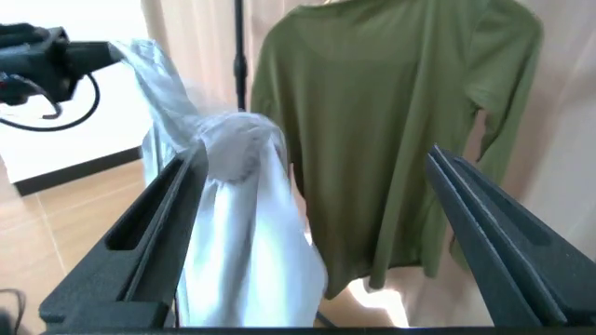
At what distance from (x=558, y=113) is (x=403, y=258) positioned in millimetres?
371

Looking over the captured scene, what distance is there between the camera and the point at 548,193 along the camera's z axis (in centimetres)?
54.5

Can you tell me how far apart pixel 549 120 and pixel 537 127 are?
0.75 inches

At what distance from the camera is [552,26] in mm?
440

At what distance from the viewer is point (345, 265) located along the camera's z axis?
0.618 m

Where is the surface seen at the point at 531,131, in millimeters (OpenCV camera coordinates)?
(408, -61, 519)

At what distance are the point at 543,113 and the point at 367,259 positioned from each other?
0.405 metres

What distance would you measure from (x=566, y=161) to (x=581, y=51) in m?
0.181

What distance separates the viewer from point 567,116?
1.573 ft

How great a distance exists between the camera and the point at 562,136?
495 mm

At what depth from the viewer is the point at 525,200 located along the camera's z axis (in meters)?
0.573

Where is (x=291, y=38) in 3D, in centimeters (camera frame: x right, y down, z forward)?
(-0.6, -18.3, 43.0)

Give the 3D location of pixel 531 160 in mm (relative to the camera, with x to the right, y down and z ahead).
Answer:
(424, -11, 539)

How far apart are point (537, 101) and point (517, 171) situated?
13.6 cm

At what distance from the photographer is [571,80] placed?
456 millimetres

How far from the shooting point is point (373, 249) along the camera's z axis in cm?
61.2

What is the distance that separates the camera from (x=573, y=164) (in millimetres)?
504
